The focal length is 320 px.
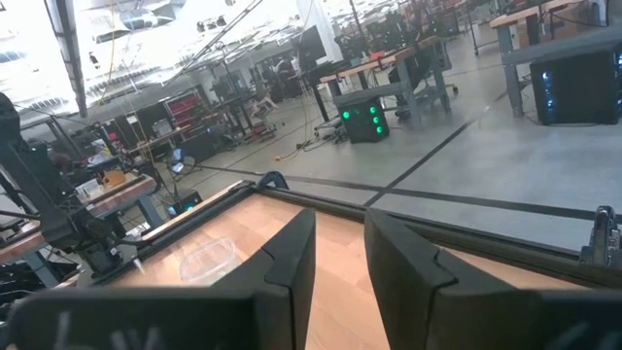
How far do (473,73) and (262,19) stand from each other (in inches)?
118.80

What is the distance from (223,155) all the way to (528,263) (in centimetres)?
486.8

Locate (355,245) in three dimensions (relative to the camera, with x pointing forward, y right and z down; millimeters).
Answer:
(439, 63, 100)

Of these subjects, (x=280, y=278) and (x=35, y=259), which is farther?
(x=35, y=259)

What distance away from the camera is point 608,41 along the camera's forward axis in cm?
202.8

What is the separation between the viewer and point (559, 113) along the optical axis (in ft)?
7.623

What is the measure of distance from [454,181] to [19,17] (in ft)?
14.938

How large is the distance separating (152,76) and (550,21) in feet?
14.185

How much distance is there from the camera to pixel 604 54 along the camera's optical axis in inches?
78.42

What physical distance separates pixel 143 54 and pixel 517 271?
4.785 meters

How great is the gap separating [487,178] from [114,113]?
4237mm

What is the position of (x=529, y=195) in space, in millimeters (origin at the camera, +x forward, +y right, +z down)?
(1741, 1227, 125)

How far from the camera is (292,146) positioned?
4386 mm

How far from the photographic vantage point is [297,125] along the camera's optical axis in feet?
15.656

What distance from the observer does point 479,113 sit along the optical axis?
3165mm

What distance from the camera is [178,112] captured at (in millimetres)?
4385

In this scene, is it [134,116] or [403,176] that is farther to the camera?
[134,116]

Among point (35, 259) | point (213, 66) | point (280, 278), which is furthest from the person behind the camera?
point (213, 66)

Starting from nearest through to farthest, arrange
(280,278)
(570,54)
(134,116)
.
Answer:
(280,278) < (570,54) < (134,116)

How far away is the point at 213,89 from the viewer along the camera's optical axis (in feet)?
14.934

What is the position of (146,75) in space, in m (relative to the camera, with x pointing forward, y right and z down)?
(4.131, -2.177, -1.305)

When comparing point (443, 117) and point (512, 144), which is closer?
point (512, 144)

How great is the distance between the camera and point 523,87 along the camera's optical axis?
9.152ft
